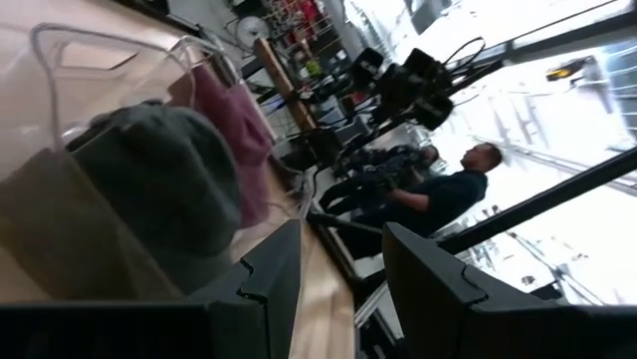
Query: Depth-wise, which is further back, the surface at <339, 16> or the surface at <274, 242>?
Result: surface at <339, 16>
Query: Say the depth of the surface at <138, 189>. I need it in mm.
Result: 191
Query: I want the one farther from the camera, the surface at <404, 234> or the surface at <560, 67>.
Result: surface at <560, 67>
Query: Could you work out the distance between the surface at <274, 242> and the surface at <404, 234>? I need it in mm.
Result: 37
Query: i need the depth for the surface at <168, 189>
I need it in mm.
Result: 195
